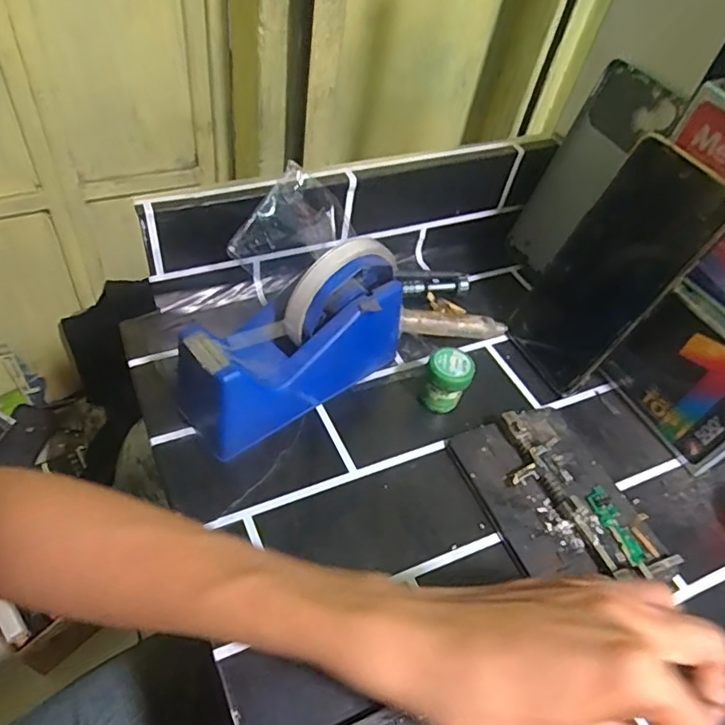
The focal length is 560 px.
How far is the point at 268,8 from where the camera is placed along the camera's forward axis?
2.336ft

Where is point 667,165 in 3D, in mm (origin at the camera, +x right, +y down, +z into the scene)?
(178, -115, 358)

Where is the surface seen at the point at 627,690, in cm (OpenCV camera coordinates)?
(8.9, 11.1, 19.5)

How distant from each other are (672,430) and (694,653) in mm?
212

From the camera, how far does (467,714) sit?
199 millimetres

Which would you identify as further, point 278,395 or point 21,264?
point 21,264

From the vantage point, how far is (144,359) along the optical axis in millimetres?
396

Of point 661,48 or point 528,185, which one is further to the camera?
point 528,185

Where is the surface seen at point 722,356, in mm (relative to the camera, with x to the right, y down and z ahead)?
(218, -2, 368)

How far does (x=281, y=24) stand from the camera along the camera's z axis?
0.732m

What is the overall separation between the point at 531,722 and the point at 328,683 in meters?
0.122

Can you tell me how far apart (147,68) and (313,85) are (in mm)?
289

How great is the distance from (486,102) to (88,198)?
675 millimetres

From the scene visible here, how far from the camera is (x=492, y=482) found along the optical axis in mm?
370

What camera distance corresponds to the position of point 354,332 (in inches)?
14.41

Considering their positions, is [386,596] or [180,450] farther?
[180,450]

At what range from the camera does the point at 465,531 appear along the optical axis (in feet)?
1.148

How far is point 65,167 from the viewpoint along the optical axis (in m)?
0.862

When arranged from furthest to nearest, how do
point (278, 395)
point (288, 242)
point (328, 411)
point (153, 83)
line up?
point (153, 83) → point (288, 242) → point (328, 411) → point (278, 395)

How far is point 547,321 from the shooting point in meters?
0.449

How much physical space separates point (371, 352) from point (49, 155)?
73.5cm

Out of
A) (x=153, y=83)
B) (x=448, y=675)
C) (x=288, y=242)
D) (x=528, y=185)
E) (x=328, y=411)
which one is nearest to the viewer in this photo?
(x=448, y=675)

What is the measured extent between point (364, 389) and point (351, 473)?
0.240ft
